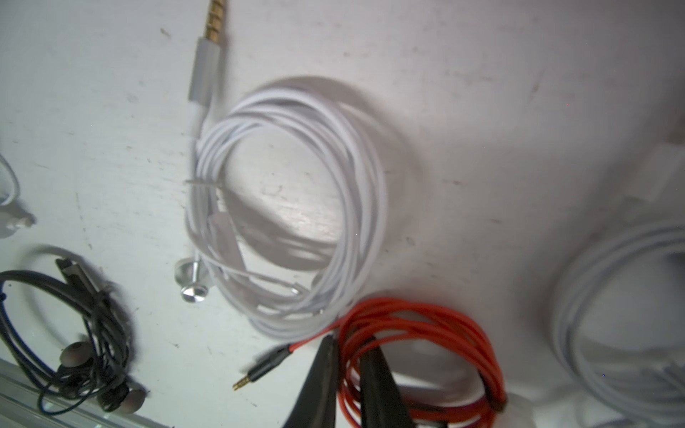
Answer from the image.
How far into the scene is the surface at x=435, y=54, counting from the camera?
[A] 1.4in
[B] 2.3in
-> [B] 2.3in
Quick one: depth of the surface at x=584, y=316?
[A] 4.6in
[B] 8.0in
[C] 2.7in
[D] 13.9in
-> [C] 2.7in
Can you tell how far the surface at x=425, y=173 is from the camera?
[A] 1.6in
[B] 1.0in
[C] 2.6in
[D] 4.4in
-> [C] 2.6in
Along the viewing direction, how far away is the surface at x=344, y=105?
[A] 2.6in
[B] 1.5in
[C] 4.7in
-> [A] 2.6in
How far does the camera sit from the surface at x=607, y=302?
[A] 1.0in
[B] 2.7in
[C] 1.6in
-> [B] 2.7in
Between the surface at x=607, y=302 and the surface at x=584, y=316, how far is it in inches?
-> 0.3in
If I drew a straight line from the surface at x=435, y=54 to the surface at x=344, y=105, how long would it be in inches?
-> 1.0in
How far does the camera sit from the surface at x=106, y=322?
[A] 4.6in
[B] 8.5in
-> [A] 4.6in
